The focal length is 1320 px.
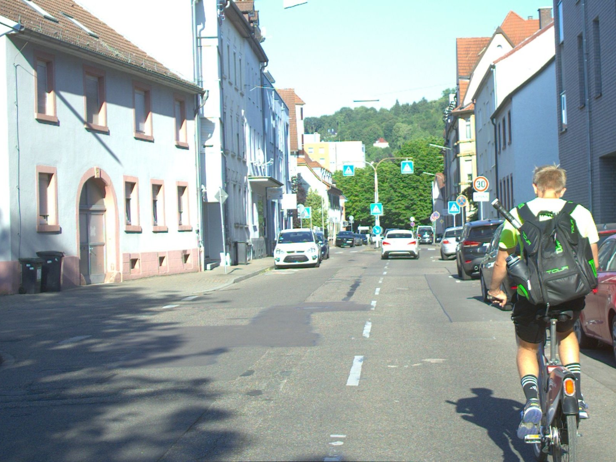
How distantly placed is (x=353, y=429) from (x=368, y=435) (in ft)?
0.78

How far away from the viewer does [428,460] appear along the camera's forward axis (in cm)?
870

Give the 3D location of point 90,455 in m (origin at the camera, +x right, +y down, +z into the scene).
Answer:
(-1.51, 1.55, 9.16)

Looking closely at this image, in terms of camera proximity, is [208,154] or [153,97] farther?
[208,154]

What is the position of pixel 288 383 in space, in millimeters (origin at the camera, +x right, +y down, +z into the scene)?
(-195, 1478, 12855)

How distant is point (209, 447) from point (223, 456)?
31 cm

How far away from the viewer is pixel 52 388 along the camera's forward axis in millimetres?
13478

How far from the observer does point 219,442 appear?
9396 mm

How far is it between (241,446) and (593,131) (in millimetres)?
29025

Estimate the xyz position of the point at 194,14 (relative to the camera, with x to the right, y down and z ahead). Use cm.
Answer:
(-421, -796, 4875)

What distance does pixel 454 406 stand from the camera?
36.5 ft

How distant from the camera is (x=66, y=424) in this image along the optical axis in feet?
35.7

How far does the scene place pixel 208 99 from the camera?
4894 cm

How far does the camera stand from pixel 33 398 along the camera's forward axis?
12845 mm

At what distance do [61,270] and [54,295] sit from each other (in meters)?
1.46

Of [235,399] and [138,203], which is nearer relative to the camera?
[235,399]

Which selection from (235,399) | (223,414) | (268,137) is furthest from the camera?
(268,137)

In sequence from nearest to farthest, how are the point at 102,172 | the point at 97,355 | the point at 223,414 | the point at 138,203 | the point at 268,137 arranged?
the point at 223,414 < the point at 97,355 < the point at 102,172 < the point at 138,203 < the point at 268,137

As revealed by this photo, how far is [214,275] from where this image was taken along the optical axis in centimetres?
4321

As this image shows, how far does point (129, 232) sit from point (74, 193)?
4.15 meters

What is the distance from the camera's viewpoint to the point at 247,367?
14547mm

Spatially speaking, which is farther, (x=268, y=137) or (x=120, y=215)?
(x=268, y=137)

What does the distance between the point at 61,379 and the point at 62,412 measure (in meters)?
2.84
